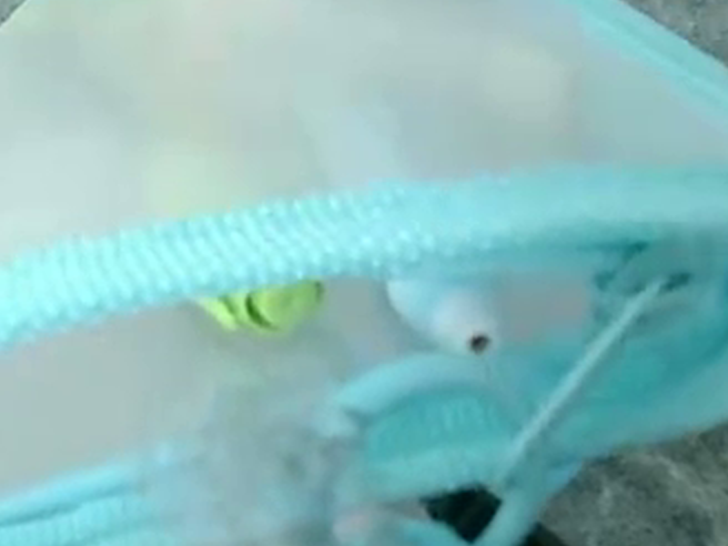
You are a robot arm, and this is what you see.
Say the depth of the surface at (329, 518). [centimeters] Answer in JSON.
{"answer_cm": 10.1}

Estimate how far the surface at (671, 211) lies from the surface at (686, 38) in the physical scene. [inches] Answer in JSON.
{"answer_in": 5.3}

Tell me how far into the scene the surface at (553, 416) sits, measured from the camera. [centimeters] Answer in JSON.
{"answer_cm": 11.6}

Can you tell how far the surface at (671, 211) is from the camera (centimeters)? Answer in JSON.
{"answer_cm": 10.9}

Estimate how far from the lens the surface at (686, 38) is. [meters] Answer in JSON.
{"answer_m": 0.229}

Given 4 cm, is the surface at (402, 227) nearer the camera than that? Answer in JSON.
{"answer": false}

